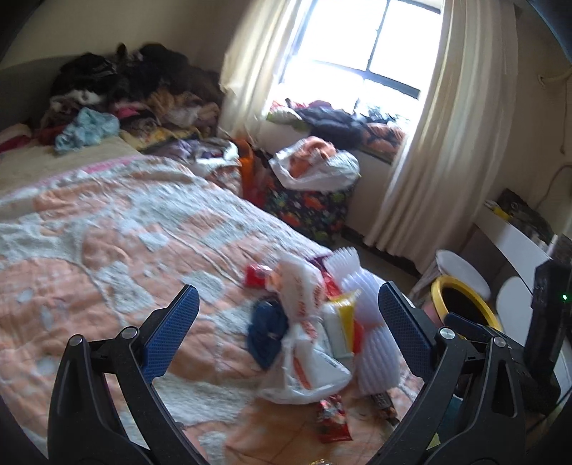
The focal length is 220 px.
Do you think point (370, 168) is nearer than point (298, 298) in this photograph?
No

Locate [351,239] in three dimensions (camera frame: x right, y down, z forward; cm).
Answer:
(48.0, 8.2, 156.6)

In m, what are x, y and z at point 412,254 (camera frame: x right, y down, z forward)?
(0.878, 0.182, 1.341)

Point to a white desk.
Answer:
[514, 236]

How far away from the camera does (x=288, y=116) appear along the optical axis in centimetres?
156.2

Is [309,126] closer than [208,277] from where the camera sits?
No

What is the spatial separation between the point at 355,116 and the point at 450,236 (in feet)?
3.53

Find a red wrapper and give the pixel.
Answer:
(333, 418)

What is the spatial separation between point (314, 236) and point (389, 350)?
42.64 inches

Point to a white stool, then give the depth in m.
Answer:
(461, 268), 0.759 m

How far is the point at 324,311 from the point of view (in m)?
0.22

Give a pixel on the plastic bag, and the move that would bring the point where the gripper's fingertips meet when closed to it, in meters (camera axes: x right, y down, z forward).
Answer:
(303, 358), offset (0.015, 0.076, 0.033)

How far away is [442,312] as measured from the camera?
316 mm

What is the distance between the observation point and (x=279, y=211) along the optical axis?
1.31 meters

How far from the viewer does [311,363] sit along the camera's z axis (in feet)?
0.52

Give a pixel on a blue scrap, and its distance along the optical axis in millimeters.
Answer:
(265, 328), 221 millimeters

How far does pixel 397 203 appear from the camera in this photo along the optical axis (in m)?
1.24

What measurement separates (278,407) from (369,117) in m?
1.74

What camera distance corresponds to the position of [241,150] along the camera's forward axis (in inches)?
59.48

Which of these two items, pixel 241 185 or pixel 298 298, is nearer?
pixel 298 298

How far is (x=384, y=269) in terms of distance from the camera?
1.40 metres

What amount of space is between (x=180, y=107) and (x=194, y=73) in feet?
1.15
